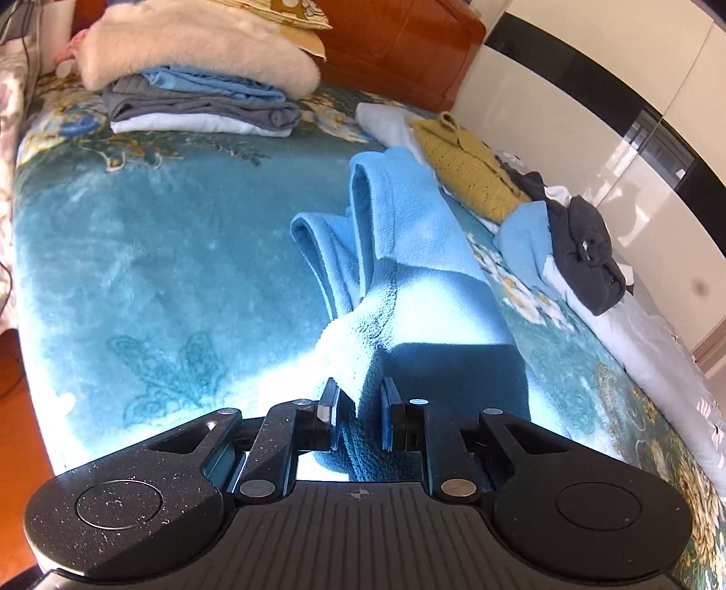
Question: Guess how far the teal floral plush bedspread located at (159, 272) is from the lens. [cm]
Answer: It's 19.2 cm away.

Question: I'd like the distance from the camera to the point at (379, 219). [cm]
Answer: I'd say 23.6 cm.

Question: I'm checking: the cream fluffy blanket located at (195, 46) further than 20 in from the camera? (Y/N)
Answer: N.

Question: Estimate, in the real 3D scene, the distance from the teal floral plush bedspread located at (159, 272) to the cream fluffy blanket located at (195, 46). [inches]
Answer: approx 10.9 in

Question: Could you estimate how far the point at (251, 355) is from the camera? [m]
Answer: The point at (251, 355) sits about 0.188 m away.

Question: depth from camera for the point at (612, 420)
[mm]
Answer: Estimated at 331 mm.

